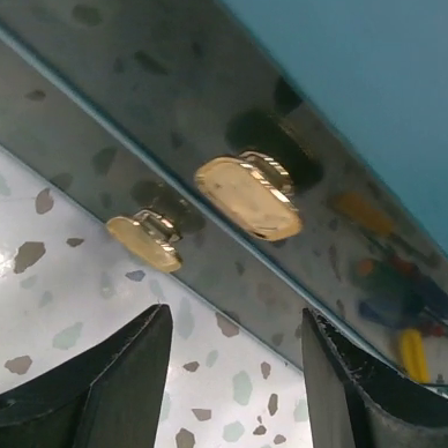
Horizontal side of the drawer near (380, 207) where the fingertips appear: left
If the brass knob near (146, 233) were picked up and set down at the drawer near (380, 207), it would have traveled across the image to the right.
